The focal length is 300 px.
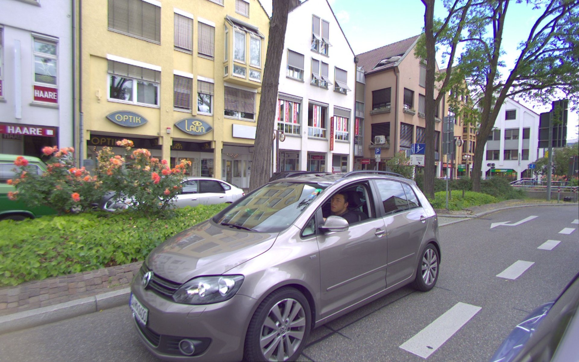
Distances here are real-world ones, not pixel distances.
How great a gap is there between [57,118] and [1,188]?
895cm

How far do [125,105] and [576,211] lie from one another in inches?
877

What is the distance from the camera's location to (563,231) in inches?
330

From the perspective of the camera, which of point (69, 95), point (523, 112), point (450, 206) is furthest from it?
point (523, 112)

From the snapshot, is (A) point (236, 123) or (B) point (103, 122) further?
(A) point (236, 123)

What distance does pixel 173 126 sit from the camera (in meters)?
17.0

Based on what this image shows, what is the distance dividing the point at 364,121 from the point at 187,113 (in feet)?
64.1

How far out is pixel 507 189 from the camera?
63.5 feet

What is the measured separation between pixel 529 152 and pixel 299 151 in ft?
151

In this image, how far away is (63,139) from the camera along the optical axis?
1368cm

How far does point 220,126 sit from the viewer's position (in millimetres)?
18876

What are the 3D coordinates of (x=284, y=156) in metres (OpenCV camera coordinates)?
(-0.09, -1.76, 26.00)

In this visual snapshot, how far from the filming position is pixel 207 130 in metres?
18.3

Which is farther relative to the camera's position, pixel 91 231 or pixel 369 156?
pixel 369 156

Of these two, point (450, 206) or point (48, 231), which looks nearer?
point (48, 231)

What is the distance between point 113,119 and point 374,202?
15.2 m

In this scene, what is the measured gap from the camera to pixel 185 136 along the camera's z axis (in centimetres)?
1755

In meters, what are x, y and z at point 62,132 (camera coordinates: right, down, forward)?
(-10.18, -1.98, 13.68)

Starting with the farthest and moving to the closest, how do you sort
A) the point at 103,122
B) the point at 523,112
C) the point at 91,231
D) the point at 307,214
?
1. the point at 523,112
2. the point at 103,122
3. the point at 91,231
4. the point at 307,214

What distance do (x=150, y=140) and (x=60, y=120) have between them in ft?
16.8

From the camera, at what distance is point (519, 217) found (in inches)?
441

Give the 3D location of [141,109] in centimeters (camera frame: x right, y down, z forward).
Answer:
(-770, -352, 1596)

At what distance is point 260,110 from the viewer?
305 inches
